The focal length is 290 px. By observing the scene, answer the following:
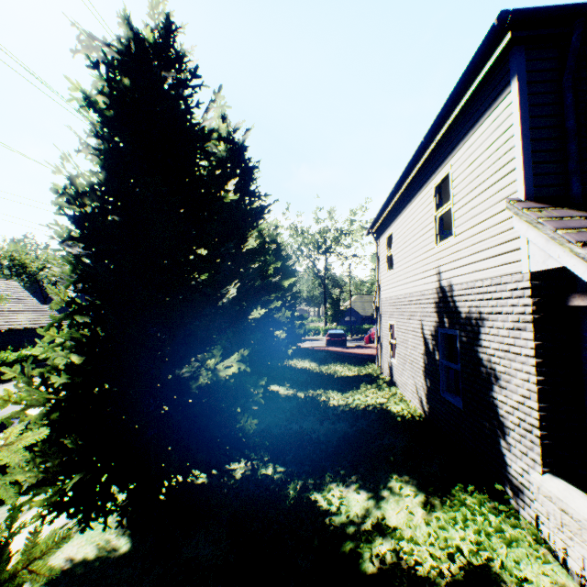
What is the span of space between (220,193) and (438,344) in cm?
607

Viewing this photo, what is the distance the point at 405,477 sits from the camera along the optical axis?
5426mm

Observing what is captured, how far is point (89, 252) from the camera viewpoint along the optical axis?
5.87 metres

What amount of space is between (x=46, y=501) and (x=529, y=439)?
7582 millimetres

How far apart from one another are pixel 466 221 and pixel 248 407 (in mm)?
5540

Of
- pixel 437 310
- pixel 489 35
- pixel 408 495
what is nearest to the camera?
pixel 489 35

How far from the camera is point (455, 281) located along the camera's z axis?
615 centimetres

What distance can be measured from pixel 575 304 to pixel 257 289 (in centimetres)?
961

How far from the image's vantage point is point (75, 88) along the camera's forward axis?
19.6ft

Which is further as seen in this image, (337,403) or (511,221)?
(337,403)

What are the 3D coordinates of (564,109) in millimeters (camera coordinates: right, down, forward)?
(3726, -2528, 4035)

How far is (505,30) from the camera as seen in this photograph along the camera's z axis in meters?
3.95

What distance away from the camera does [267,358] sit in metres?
11.4

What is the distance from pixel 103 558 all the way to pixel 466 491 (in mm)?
6609

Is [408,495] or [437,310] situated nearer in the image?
[408,495]

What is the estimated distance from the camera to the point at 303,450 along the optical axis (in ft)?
25.1

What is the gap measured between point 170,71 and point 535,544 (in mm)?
10706

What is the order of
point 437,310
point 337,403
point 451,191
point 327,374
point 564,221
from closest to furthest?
1. point 564,221
2. point 451,191
3. point 437,310
4. point 337,403
5. point 327,374

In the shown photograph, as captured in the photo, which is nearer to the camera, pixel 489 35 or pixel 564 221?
pixel 564 221

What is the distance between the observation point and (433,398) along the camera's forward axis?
746cm

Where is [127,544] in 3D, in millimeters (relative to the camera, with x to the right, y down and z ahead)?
(-3221, 4854, 5680)

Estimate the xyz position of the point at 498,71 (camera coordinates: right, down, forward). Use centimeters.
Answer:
(320, -348, 459)

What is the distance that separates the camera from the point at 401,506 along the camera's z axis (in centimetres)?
484
